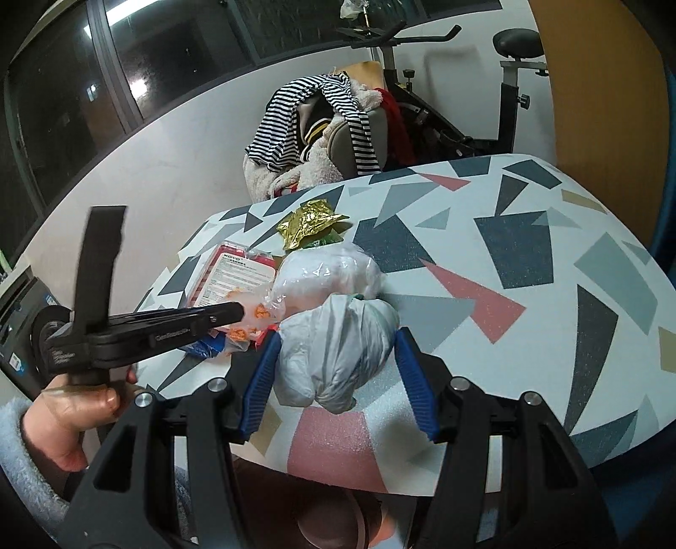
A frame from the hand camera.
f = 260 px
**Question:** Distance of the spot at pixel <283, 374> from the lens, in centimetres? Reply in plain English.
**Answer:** 10.2 cm, roughly.

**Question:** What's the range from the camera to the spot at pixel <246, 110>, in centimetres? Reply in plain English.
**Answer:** Roughly 101.2 cm.

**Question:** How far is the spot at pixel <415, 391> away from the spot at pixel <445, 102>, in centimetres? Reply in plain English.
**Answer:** Close to 141.2 cm.

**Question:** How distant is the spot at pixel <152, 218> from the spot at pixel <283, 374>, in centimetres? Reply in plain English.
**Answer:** I'd say 125.5 cm.

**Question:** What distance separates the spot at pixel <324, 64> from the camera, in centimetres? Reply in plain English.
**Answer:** Approximately 108.2 cm.

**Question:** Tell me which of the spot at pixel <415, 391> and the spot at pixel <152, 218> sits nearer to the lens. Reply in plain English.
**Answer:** The spot at pixel <415, 391> sits closer.

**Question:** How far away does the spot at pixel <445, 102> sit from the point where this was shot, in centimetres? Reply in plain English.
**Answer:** Estimated at 104.1 cm.

